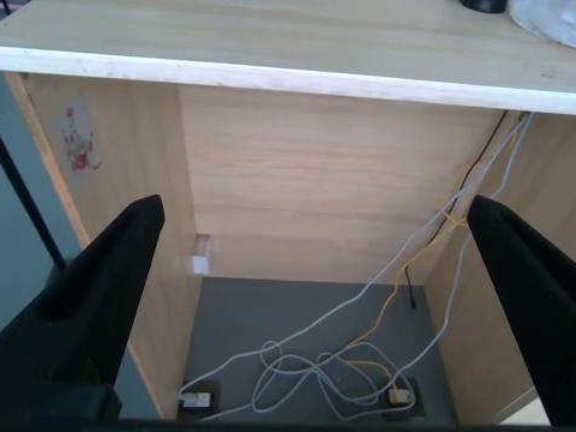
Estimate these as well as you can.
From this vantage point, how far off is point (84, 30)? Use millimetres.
~329 millimetres

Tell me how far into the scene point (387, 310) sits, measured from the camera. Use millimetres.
~1261 millimetres

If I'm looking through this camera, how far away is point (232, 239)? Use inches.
~45.9 inches

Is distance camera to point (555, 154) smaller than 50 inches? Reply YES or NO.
YES

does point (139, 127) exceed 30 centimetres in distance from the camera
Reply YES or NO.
YES

